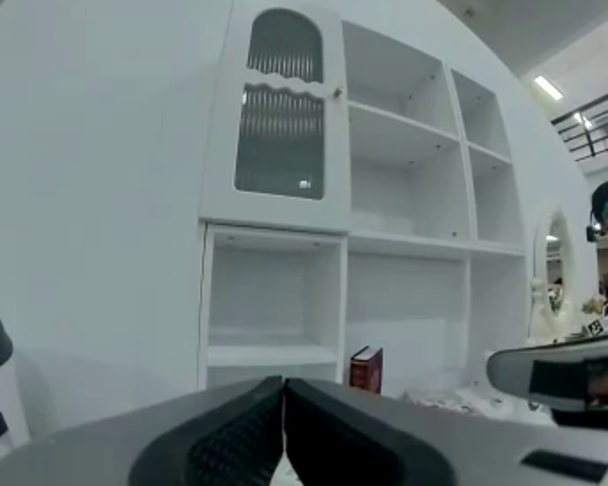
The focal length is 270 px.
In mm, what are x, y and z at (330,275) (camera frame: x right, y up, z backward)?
(60, -74, -597)

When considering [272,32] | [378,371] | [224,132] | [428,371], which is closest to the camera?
[224,132]

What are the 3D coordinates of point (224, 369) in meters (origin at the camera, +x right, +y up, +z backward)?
(-0.216, -0.352, -0.677)

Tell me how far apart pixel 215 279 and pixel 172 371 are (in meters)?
0.289

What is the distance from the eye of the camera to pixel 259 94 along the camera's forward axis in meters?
0.533

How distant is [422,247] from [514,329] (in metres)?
0.515

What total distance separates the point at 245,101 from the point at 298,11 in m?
0.368

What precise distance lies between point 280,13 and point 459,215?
0.756 meters

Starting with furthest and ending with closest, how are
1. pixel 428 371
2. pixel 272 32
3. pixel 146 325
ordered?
pixel 428 371 > pixel 146 325 > pixel 272 32

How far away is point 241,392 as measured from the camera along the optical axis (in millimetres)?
89

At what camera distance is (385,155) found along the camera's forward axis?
2.836 ft

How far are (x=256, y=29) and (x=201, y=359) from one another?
0.761 m

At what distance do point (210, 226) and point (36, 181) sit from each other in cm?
65.5

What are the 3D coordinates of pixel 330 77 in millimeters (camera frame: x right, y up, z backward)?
(70, 405, -597)

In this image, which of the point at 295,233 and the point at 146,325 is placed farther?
the point at 146,325

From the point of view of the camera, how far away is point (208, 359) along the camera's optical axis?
453 mm

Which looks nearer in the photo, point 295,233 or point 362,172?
point 295,233

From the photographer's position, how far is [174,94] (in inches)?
29.07

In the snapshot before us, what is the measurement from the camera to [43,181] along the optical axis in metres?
0.587

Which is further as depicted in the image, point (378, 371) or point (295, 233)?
point (378, 371)

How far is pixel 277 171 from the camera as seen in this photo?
20.53 inches

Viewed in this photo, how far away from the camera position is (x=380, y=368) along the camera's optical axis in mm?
715

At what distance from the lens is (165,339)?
25.69 inches
